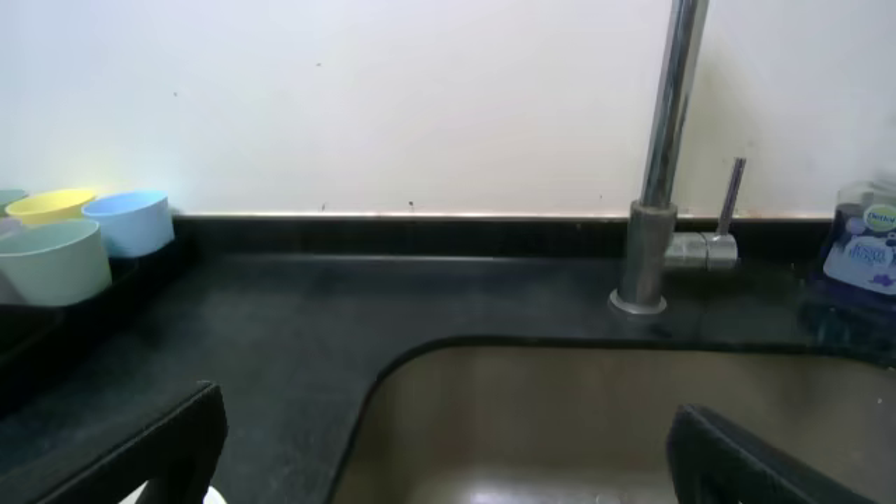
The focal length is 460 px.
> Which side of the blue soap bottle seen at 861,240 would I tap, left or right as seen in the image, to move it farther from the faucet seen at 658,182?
left
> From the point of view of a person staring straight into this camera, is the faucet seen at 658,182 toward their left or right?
left
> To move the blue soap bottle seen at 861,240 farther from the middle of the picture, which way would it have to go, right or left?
right
